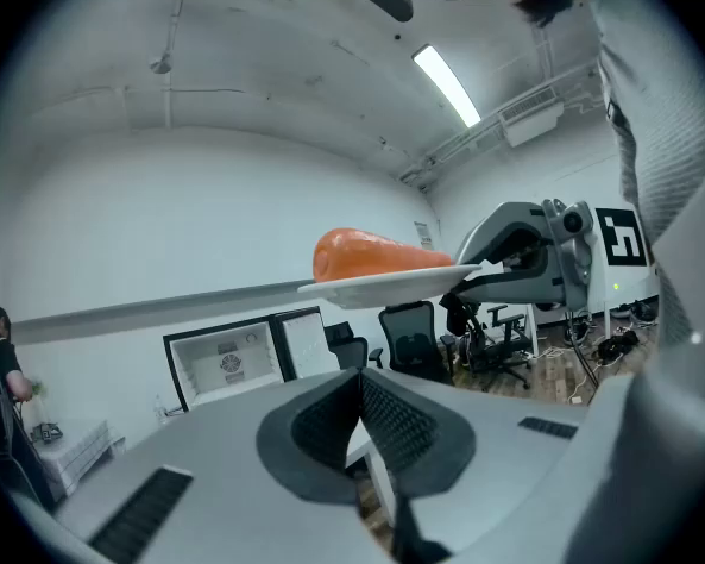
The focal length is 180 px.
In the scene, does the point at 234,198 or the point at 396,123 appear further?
the point at 396,123

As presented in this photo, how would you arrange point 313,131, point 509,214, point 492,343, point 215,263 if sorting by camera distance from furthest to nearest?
1. point 313,131
2. point 492,343
3. point 215,263
4. point 509,214

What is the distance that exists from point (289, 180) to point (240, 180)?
0.440 meters

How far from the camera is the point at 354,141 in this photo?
1.815m

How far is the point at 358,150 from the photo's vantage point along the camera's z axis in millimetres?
1969

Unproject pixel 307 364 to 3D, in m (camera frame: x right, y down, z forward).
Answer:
(-0.191, 0.349, 0.708)

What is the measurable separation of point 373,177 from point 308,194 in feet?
3.746

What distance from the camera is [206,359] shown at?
0.633 meters

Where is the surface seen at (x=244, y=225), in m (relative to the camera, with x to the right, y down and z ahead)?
(-0.800, -0.415, 1.179)

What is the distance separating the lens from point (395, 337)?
152.4cm

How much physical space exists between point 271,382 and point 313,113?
2.202 m

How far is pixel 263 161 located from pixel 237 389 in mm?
1753

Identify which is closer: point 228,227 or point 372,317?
point 228,227

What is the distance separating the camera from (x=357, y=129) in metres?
1.587

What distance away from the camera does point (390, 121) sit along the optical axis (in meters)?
1.731

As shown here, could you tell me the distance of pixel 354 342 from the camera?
4.179 ft

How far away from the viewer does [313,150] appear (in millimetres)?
1732

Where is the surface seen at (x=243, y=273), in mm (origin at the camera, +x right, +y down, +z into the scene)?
(-744, -59, 1115)

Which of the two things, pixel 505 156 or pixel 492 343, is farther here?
pixel 505 156

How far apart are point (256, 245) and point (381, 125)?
6.718 ft

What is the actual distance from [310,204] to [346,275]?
1667mm

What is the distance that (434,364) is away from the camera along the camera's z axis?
133.9 centimetres

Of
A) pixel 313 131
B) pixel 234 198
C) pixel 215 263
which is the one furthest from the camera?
pixel 313 131
